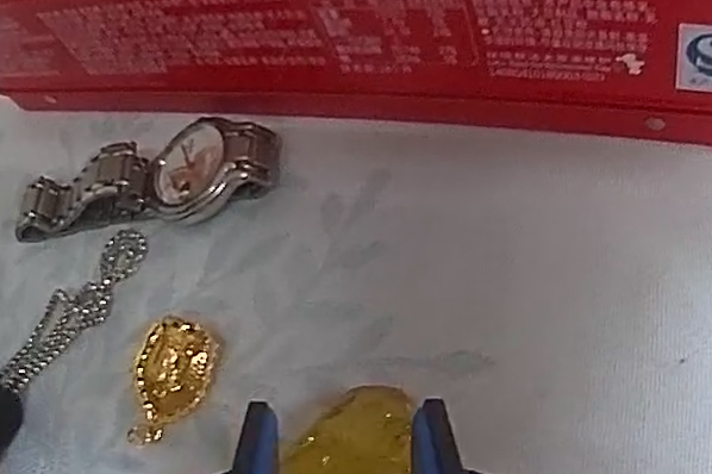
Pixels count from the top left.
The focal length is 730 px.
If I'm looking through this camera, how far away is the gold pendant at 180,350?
167 mm

